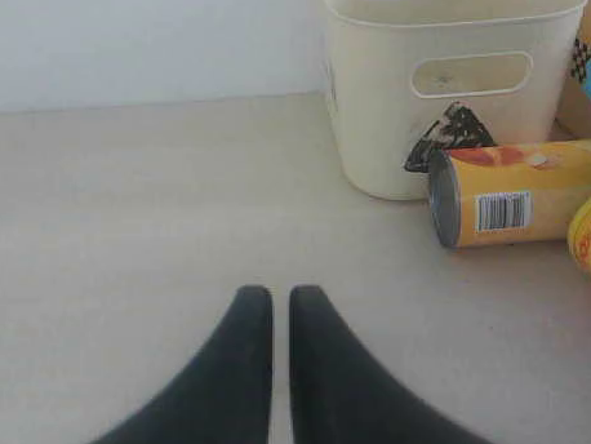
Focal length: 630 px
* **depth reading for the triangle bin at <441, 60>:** 41.9 cm
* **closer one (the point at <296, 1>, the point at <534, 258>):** The point at <534, 258>
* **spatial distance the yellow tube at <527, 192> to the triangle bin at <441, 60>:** 10.2 cm
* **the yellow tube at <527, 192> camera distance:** 40.6 cm
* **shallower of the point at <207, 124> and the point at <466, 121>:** The point at <466, 121>
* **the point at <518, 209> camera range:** 41.0 cm
